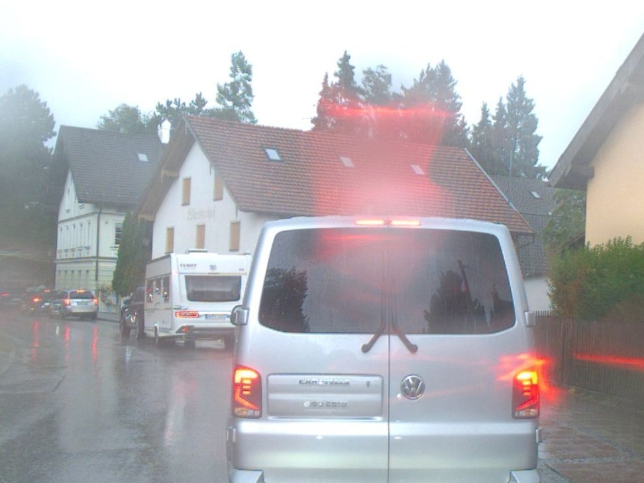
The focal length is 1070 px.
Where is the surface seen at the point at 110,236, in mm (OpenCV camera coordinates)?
(-13766, -245, 70667)

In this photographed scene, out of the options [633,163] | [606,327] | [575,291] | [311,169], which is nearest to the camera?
[606,327]

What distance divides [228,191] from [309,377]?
41.0m

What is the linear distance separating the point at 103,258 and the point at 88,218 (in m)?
3.29

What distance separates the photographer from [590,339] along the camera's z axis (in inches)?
629

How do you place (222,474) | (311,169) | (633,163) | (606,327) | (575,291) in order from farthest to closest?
(311,169) → (633,163) → (575,291) → (606,327) → (222,474)

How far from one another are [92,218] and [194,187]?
20.7 metres

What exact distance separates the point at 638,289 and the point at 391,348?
376 inches

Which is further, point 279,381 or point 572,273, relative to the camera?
point 572,273

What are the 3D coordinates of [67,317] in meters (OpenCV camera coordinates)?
(-12.49, 3.56, 53.13)

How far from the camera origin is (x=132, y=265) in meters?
60.9

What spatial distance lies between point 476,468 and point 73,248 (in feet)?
241

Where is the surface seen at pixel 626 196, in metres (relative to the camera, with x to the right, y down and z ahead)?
(6.24, -0.88, 21.69)

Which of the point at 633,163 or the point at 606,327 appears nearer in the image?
the point at 606,327

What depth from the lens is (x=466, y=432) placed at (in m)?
5.87

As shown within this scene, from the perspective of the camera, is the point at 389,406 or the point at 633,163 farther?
the point at 633,163

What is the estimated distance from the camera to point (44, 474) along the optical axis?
9.39 m

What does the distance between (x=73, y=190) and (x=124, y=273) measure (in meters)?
17.1

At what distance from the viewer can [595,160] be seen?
74.3ft

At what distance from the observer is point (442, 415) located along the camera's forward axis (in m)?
5.88

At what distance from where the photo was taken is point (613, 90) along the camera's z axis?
838 inches

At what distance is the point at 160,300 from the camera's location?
31.0 m

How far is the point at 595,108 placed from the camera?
70.9ft
